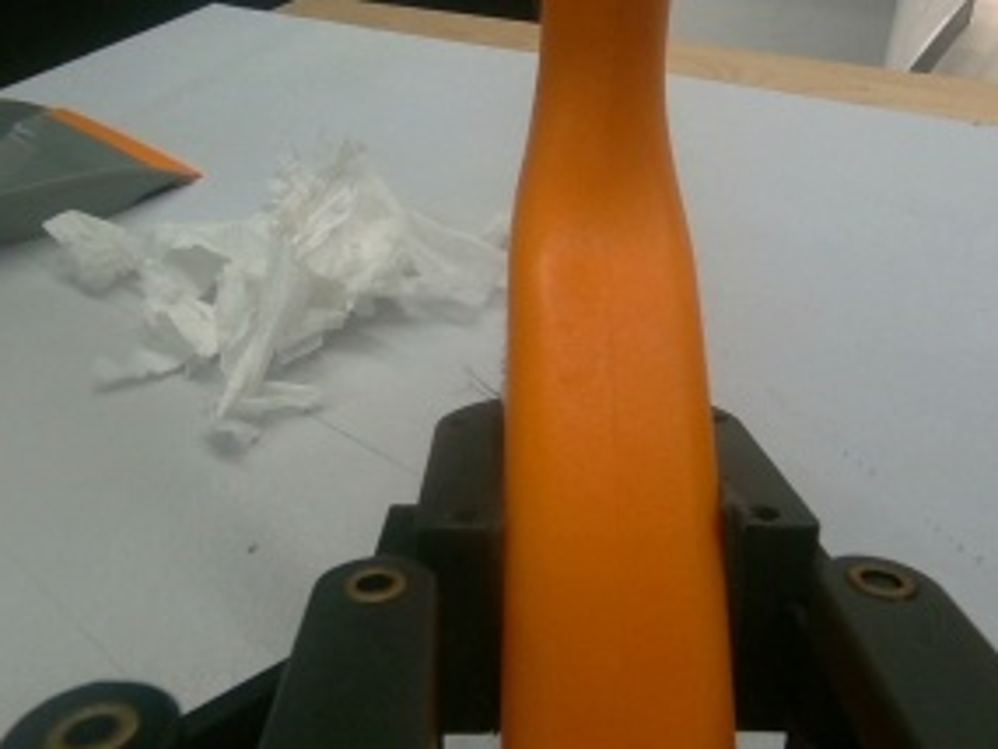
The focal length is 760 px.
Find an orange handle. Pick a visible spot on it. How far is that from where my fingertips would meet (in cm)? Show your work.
Where the fingertips would meet: pixel (573, 463), depth ≈ 11.2 cm
Orange handle: pixel (621, 743), depth ≈ 6.8 cm
Ahead = object depth - fingertip depth = 6.8 - 11.2 = -4.4 cm
Right of the fingertips ≈ 0.1 cm
Down from the fingertips ≈ 2.3 cm
Straight-line distance = √(ahead² + right² + down²) = √((-4.4)² + 0.1² + 2.3²) = 5.0 cm
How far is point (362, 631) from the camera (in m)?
0.064
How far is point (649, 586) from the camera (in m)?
0.073
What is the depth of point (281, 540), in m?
0.221
